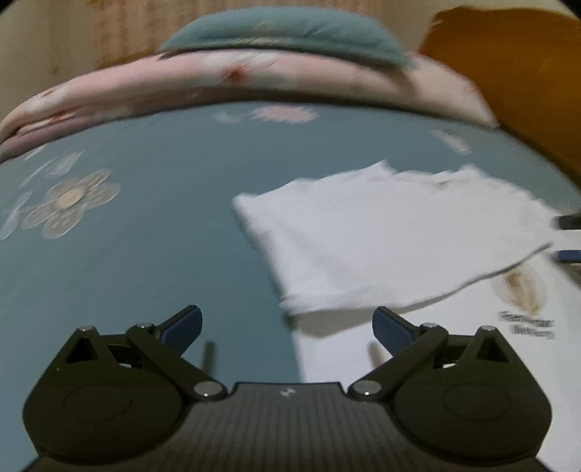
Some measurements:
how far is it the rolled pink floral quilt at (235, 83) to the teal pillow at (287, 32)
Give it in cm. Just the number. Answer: 20.4
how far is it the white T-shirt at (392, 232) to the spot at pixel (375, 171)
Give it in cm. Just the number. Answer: 13.7
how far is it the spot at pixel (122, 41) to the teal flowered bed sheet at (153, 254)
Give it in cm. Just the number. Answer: 239.3
